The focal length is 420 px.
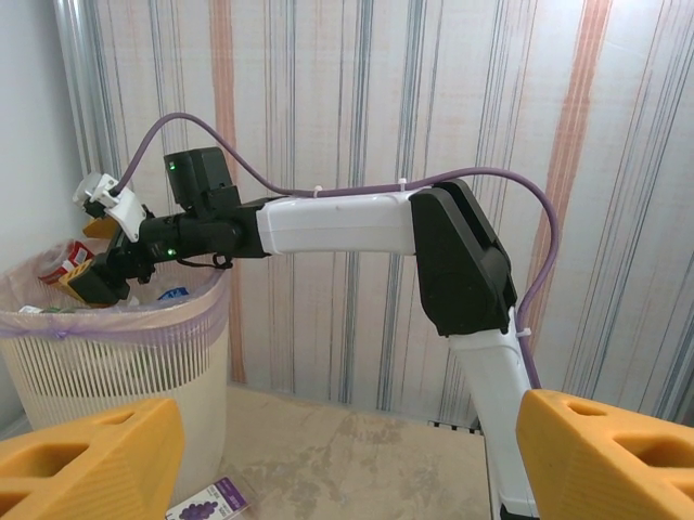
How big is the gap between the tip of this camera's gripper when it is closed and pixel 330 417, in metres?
0.666

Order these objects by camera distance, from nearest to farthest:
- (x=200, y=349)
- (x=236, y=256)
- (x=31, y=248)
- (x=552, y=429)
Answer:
1. (x=552, y=429)
2. (x=236, y=256)
3. (x=200, y=349)
4. (x=31, y=248)

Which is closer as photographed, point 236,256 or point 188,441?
point 236,256

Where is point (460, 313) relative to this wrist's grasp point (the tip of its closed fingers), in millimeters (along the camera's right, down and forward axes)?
(98, 13, 261)

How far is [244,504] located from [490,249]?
0.418 m

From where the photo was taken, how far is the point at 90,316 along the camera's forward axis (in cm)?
40.8

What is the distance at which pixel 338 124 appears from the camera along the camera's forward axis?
2.138 ft

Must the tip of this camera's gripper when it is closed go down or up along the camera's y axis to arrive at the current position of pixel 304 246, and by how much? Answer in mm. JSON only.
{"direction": "up", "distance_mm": 45}

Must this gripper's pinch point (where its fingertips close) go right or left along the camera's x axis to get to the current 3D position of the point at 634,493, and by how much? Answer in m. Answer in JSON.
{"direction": "right", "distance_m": 0.039}

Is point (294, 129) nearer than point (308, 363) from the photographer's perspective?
Yes

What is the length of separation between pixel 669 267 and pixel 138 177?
87.6 cm

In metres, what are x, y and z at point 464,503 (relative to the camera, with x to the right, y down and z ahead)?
(0.166, 0.335, 0.570)

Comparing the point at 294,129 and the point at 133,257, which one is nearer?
the point at 133,257

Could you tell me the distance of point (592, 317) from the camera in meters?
0.657

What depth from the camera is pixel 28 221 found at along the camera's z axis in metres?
0.720

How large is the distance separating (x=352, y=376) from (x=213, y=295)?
40.2 cm

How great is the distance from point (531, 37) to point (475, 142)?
0.149 meters

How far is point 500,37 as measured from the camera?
56.4 cm

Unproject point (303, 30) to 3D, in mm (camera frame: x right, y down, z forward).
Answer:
(-58, -334, 619)

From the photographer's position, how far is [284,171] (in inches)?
27.44

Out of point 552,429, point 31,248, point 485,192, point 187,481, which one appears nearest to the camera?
point 552,429

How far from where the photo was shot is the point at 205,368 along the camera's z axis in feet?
1.670

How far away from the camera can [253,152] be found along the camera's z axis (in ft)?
2.291

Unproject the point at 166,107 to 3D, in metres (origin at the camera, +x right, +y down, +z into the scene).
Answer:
(-0.297, -0.252, 0.709)

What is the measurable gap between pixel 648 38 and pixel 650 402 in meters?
0.545

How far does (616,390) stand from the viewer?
68.6cm

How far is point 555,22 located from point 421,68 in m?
0.178
